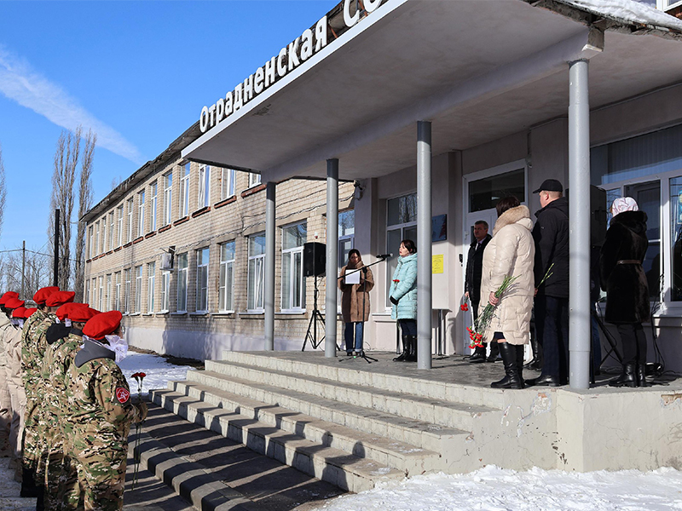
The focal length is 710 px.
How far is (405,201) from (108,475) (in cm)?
904

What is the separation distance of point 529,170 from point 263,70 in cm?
382

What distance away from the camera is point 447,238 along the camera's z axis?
11180 mm

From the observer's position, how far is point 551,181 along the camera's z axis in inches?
261

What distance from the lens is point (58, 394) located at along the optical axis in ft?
15.8

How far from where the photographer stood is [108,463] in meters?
4.34

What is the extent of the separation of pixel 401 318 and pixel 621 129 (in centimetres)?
364

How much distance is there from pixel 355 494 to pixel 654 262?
4697 mm

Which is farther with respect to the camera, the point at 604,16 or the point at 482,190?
the point at 482,190

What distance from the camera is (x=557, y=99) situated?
27.7 ft

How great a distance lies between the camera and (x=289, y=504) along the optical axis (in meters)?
5.44

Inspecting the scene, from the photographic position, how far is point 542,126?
938 centimetres

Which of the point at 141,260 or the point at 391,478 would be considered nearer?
the point at 391,478

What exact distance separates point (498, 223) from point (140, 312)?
26.2 meters

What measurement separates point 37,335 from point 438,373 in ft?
13.2

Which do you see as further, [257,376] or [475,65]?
[257,376]

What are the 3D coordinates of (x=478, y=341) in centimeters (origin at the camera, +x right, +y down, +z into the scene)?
(120, 75, 621)

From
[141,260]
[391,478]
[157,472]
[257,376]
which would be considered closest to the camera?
[391,478]

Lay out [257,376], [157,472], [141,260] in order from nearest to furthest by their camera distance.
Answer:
[157,472], [257,376], [141,260]

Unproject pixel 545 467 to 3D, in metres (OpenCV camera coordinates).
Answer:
(1.70, 1.77, 5.90)

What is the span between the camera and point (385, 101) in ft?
28.5

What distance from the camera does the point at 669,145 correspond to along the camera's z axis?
801 centimetres

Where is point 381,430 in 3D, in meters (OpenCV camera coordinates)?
(0.37, 1.59, 6.42)
